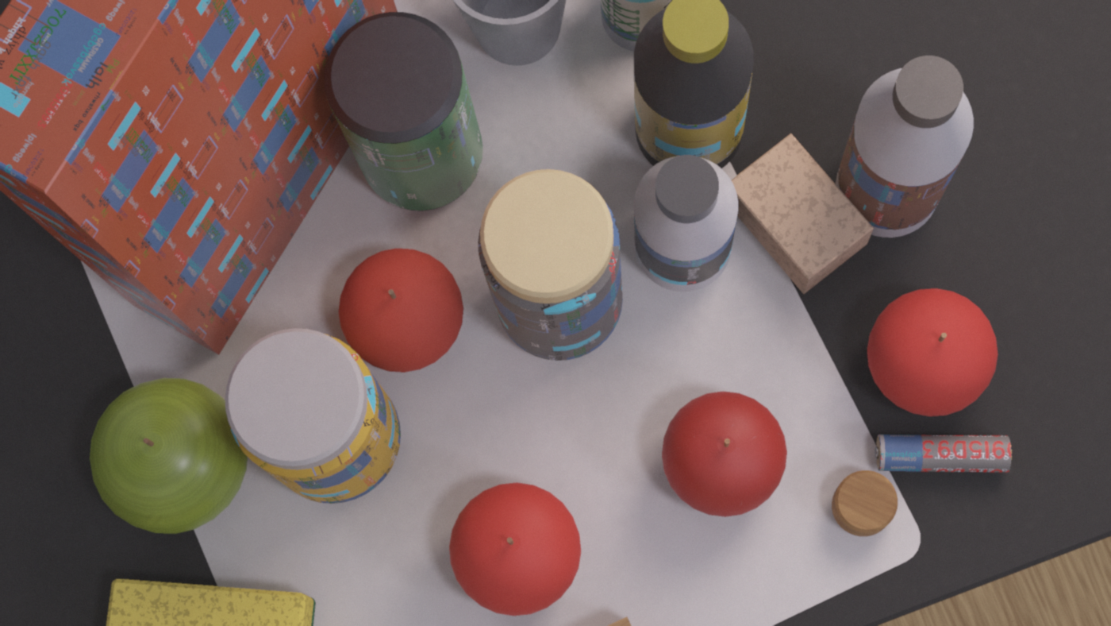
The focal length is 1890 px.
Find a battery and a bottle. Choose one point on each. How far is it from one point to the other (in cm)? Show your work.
Battery: pixel (943, 453), depth ≈ 94.4 cm
Bottle: pixel (684, 222), depth ≈ 89.8 cm
Difference across the image ≈ 17.4 cm
Depth difference = 94.4 − 89.8 = 4.6 cm
Straight-line distance = √(difference across the image² + depth difference²) = √(17.4² + 4.6²) = 18.0 cm
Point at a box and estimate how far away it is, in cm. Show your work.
Position in the image: (799, 214)
Edge pixels: (754, 162), (841, 264)
Apparent size = √((841 − 754)² + (264 − 162)²) = 134 px
Physical size ≈ 6.8 cm
Distance from the camera = focal length × physical size ÷ apparent size = 1890 × 6.8 ÷ 134 = 95.9 cm
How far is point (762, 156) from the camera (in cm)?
97.0
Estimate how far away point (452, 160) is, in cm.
94.6
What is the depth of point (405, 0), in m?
1.033
